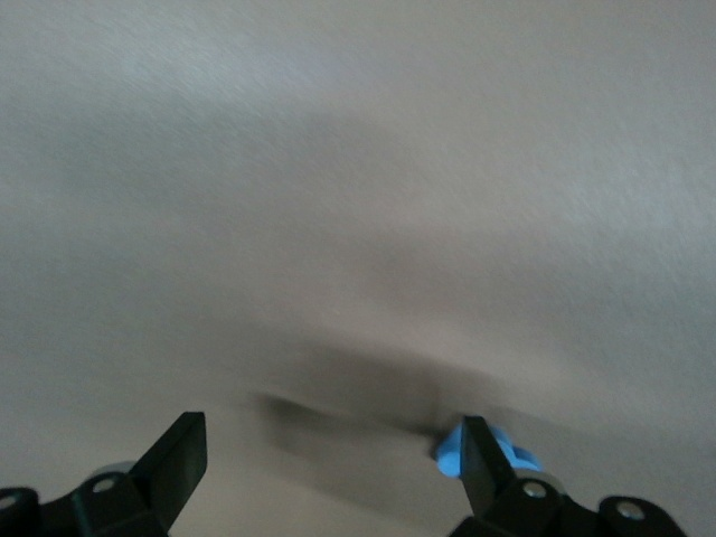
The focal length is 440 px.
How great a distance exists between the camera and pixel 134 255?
0.167 m

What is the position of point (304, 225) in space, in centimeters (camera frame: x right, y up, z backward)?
(-2.0, 1.7, -15.5)

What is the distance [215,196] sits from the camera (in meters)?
0.158

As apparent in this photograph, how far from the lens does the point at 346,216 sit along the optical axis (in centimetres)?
15.2

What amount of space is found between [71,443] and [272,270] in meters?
0.126

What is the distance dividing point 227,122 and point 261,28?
1.29 inches

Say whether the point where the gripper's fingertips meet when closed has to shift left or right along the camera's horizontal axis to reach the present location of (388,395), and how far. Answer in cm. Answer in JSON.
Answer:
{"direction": "right", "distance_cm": 2.1}

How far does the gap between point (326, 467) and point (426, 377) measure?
5.7 centimetres

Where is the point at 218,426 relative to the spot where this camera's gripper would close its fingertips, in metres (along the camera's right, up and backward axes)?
(-0.048, -0.001, -0.013)

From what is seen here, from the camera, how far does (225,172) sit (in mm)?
155

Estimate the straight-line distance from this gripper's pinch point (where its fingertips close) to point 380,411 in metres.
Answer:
0.020

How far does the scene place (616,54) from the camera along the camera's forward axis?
131mm

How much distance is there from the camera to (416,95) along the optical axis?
0.463 ft

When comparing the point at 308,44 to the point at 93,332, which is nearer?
the point at 308,44

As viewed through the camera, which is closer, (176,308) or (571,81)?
(571,81)

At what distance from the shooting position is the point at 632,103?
5.23 inches

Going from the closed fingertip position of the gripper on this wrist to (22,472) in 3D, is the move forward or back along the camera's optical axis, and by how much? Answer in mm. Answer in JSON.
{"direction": "forward", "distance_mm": 33}

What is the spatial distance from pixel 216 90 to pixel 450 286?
107mm

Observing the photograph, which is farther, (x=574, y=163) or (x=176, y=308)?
(x=176, y=308)

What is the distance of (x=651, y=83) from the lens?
0.131m

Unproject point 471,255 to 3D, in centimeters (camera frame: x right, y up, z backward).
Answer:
(3.8, 0.6, -14.9)

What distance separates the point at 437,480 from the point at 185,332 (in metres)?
0.115

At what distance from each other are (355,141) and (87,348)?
13.9cm

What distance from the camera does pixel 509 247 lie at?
147mm

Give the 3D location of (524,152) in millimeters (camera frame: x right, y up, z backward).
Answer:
(53, 39, -140)
